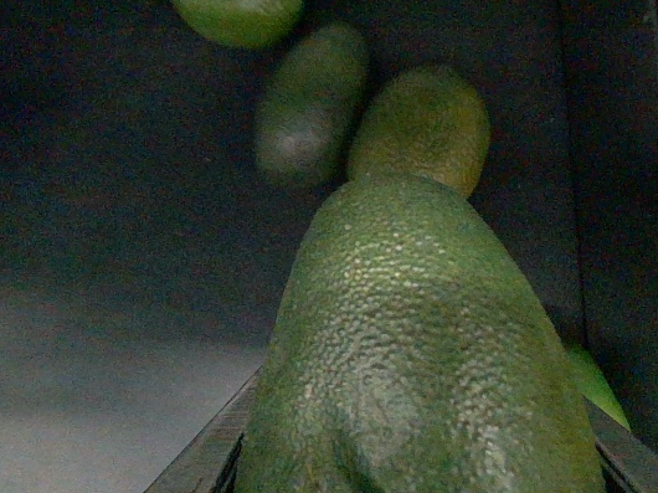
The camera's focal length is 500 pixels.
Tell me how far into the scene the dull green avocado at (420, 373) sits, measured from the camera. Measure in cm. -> 5.8 centimetres
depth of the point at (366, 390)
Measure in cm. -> 5.8 centimetres
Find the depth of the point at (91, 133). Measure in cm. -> 33.4 centimetres
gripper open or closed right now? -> Closed around the avocado
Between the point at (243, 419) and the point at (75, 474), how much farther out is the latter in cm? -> 20.2 centimetres
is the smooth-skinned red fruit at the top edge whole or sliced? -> The fruit at the top edge is green, not red, and it's cut off by the frame so I can't say if it's whole.
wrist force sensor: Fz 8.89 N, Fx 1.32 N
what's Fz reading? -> 8.89 N
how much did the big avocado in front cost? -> Can't tell the price of the avocado from the photo.
